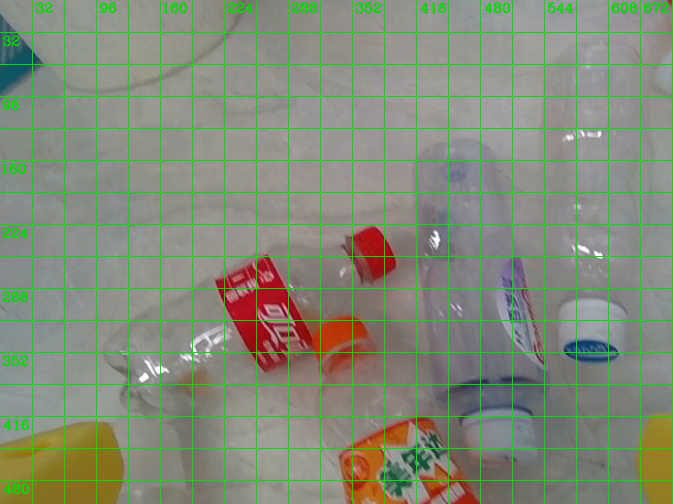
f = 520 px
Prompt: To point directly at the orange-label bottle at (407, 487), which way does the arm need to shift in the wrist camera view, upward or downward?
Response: down

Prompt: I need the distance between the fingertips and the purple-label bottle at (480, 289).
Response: 17.0 centimetres

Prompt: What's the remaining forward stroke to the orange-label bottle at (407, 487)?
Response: 7.1 centimetres

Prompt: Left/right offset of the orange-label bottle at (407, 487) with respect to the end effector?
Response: right 1.4 centimetres

